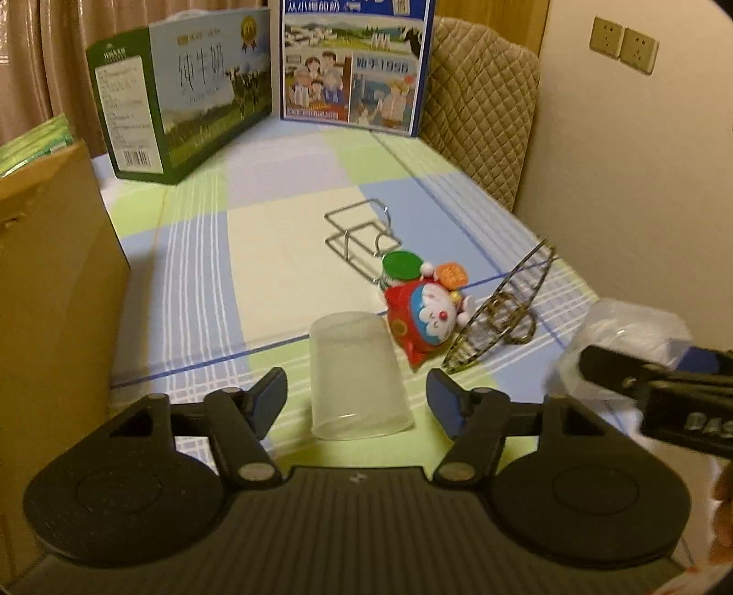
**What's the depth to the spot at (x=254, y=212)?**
32.5 cm

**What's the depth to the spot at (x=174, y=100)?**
30.1 cm

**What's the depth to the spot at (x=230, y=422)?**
7.8 cm

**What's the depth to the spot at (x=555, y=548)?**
3.5 cm

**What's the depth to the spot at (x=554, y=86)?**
62.9 cm

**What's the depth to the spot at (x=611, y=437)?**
5.9 cm

